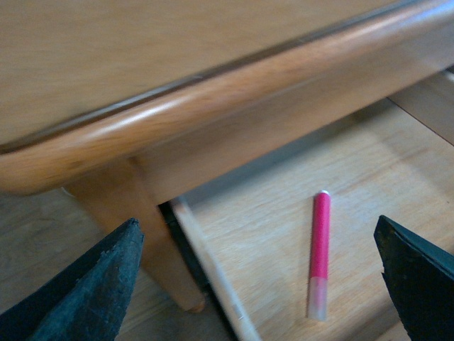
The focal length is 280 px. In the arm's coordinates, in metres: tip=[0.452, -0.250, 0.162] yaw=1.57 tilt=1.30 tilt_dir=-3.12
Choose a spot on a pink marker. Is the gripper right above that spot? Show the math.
Pink marker: pixel (322, 200)
Going straight down, the gripper lands at: (251, 326)
Offset right in the image ≈ 0.086 m
Offset up in the image ≈ 0.141 m
Image right, in the arm's axes = (cos(yaw), sin(yaw)) = (cos(1.57), sin(1.57)) = (0.001, 1.000)
Image up, in the arm's axes = (-sin(yaw), cos(yaw)) = (-1.000, 0.001)
Move = offset right × image right + offset up × image up = 0.086 × (0.001, 1.000) + 0.141 × (-1.000, 0.001) = (-0.141, 0.086) m
Goal = tip + move = (0.452, -0.250) + (-0.141, 0.086) = (0.311, -0.164) m
Length of the move = √((-0.141)² + 0.086²) = 0.165 m
Lined up (within 0.02 m)? 0.165 ≥ 0.02, so no
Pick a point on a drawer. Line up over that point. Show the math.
Drawer: pixel (380, 163)
Going straight down, the gripper lands at: (251, 326)
Offset right in the image ≈ 0.172 m
Offset up in the image ≈ 0.200 m
Image right, in the arm's axes = (cos(yaw), sin(yaw)) = (cos(1.57), sin(1.57)) = (0.001, 1.000)
Image up, in the arm's axes = (-sin(yaw), cos(yaw)) = (-1.000, 0.001)
Move = offset right × image right + offset up × image up = 0.172 × (0.001, 1.000) + 0.200 × (-1.000, 0.001) = (-0.200, 0.172) m
Goal = tip + move = (0.452, -0.250) + (-0.200, 0.172) = (0.252, -0.078) m
Length of the move = √((-0.200)² + 0.172²) = 0.264 m
Lined up before moving (within 0.02 m)? 0.264 ≥ 0.02, so no
